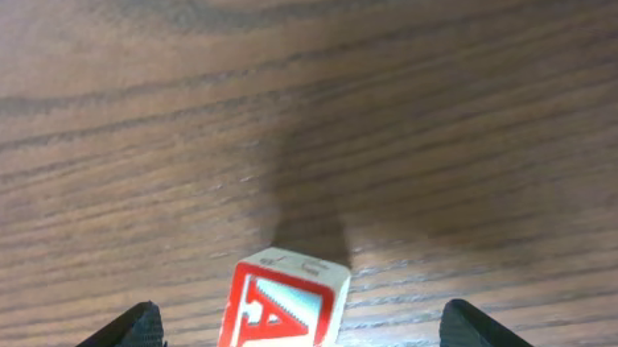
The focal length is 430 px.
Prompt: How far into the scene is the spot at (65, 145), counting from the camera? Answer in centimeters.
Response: Approximately 17.4 centimeters

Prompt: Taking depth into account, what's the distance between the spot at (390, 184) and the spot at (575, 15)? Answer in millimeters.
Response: Approximately 76 millimeters

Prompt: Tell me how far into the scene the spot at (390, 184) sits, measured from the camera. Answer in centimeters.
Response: Approximately 14.3 centimeters

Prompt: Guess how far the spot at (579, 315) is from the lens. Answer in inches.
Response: Approximately 5.0 inches

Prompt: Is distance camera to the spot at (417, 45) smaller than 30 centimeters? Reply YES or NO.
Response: YES

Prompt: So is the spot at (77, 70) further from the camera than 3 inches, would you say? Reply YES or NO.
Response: YES

